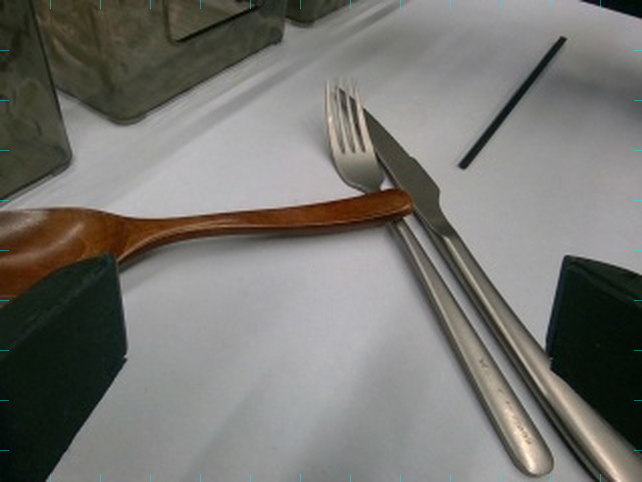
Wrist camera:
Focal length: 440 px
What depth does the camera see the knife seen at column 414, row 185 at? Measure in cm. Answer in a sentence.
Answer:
The depth is 21.8 cm.
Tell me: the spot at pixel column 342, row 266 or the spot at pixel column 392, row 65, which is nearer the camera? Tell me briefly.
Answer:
Should be the spot at pixel column 342, row 266.
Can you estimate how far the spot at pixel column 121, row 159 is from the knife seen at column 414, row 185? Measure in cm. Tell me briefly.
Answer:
~14.2 cm
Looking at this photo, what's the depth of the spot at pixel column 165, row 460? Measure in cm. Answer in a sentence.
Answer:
The camera is 12.2 cm from the spot at pixel column 165, row 460.
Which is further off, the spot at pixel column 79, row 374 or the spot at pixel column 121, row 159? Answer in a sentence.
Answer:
The spot at pixel column 121, row 159 is deeper.
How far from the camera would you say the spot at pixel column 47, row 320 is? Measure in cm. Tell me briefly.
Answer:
6.1 cm, roughly.
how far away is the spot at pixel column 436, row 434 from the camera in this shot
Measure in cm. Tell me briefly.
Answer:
Close to 14.2 cm.
